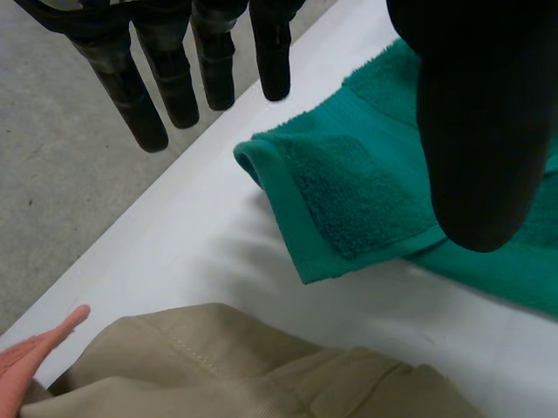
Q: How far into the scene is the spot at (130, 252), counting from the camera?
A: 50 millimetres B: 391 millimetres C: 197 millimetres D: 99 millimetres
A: B
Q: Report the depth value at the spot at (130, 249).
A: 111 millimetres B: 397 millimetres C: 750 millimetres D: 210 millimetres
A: B
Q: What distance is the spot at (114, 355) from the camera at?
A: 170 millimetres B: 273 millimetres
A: A
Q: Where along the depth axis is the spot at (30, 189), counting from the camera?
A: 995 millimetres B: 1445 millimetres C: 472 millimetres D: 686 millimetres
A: C
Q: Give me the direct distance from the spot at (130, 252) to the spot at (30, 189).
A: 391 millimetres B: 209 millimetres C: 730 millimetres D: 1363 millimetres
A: B
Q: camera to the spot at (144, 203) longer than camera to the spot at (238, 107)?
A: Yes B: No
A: B
